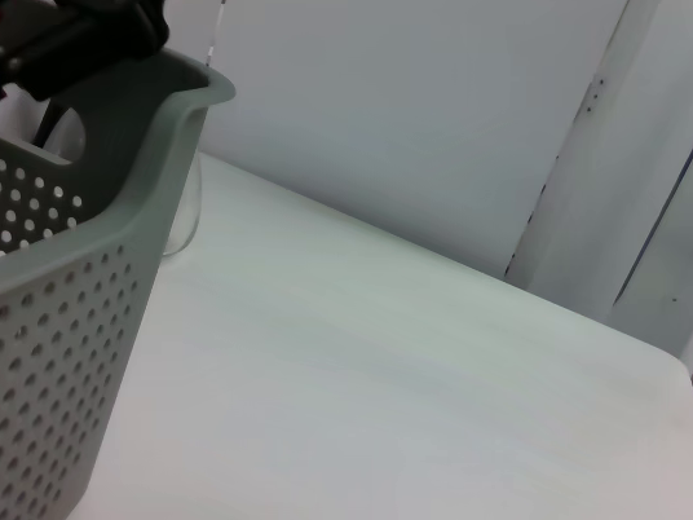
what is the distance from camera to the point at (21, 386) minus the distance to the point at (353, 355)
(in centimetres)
-33.0
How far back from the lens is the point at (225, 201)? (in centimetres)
76.3
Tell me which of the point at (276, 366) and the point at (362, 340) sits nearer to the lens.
point at (276, 366)
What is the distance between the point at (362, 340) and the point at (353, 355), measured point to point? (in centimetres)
2.7
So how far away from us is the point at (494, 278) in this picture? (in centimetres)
82.4
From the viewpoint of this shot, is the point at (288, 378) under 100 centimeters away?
yes
